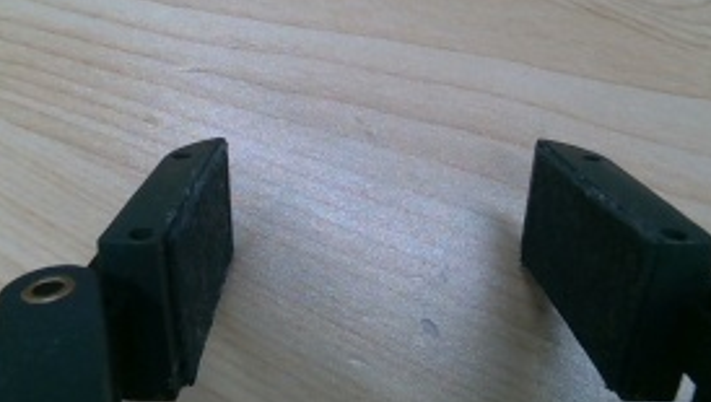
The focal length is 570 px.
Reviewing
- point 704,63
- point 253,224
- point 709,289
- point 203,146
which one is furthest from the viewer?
point 704,63

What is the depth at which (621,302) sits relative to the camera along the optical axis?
74 millimetres

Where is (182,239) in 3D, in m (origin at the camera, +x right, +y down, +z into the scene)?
(-0.022, 0.005, 0.070)

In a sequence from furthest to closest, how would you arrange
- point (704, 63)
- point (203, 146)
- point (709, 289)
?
1. point (704, 63)
2. point (203, 146)
3. point (709, 289)

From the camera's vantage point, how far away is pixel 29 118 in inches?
4.77

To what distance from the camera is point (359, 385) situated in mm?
101

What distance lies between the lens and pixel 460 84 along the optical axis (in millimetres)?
128

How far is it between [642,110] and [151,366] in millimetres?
113

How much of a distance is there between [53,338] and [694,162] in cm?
12.3

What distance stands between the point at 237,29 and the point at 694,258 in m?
0.106

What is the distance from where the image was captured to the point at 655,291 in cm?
7.0

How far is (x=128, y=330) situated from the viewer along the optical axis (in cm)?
6.8

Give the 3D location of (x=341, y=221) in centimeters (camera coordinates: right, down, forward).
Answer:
(-0.3, 0.4, 11.4)

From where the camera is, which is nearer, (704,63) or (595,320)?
(595,320)

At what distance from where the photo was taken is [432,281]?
10.9 centimetres

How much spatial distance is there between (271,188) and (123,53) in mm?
51

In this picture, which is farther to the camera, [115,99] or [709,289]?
[115,99]

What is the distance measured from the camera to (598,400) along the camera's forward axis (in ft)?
0.333

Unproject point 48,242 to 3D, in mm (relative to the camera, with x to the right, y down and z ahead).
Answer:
(-61, 8, 110)

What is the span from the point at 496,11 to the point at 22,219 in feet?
0.384

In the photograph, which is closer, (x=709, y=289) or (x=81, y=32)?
(x=709, y=289)

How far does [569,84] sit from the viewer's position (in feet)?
0.424

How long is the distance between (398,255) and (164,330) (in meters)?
0.054
